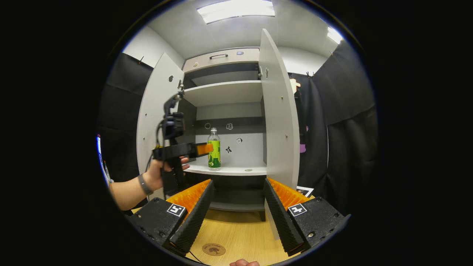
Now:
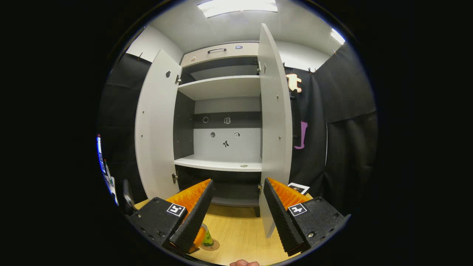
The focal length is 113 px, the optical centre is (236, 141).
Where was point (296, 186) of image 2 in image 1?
[300, 189]
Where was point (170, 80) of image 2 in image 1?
[173, 84]
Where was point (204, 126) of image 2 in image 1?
[206, 132]
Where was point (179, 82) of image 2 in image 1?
[182, 87]
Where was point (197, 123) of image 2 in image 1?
[199, 130]
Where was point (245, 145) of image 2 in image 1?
[248, 150]
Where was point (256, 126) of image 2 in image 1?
[258, 131]
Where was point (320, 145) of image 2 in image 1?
[322, 148]
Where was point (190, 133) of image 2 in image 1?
[192, 139]
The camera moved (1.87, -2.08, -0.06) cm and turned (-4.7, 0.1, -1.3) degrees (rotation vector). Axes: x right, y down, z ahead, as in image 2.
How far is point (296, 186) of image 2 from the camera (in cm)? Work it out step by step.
Same point in image 1: (300, 189)
Lens distortion: too large to triangulate
Depth by eye ≈ 55.9 cm
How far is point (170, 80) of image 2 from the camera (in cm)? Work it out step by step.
Same point in image 1: (173, 84)
Lens distortion: too large to triangulate
Depth by eye ≈ 41.1 cm
